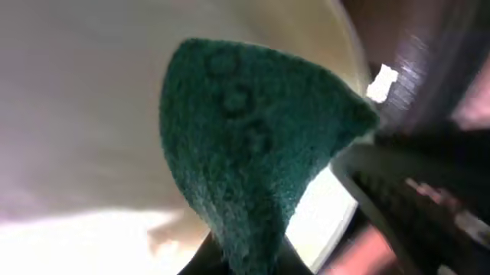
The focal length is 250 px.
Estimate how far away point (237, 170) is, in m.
0.07
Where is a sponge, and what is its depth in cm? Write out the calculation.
Location: (253, 161)
Edge pixels: (162, 87), (305, 189)
Span in the image = √((305 - 162)² + (189 - 87)²) = 176 px
Real span ≈ 5.1 cm
Depth = focal length · real span / span in the image = 250 · 5.1 / 176 = 7.2 cm
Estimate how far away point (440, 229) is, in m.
0.09
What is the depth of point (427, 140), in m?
0.07
